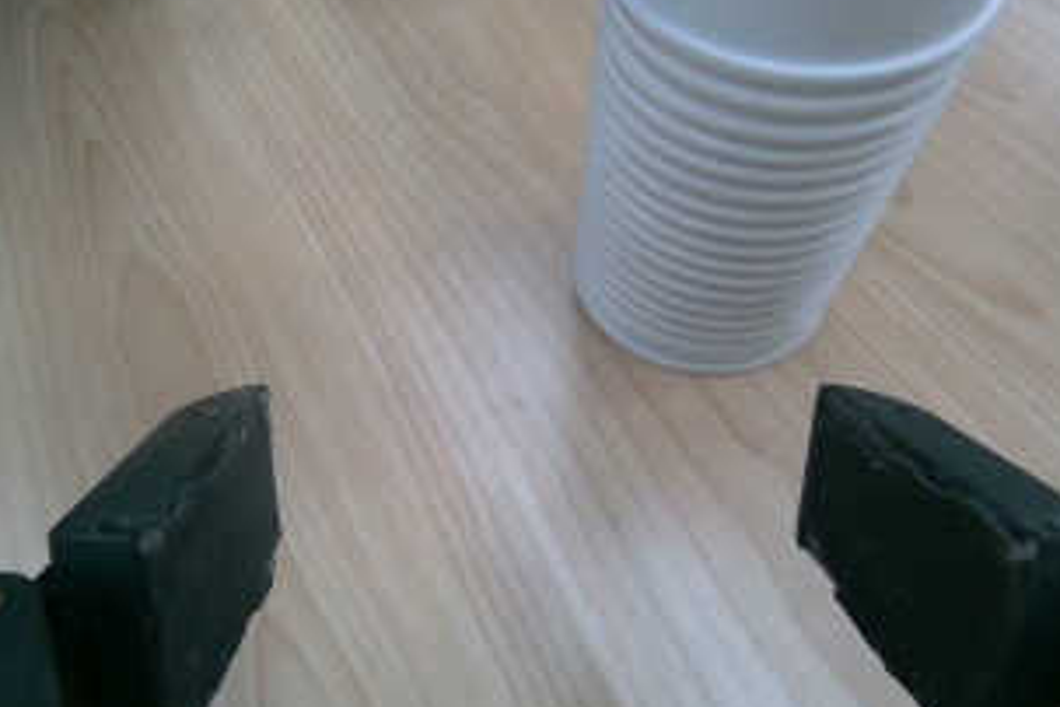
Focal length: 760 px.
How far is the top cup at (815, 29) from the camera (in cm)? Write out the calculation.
Real size ~ 5.6 cm
Opposite edges: (641, 29), (981, 29)
Size in the image = 981 - 641 = 340 px
Depth = focal length * real size / size in the image = 760 * 5.6 / 340 = 12.5 cm
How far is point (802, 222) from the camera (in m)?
0.16
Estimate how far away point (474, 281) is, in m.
0.23
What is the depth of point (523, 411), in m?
0.20
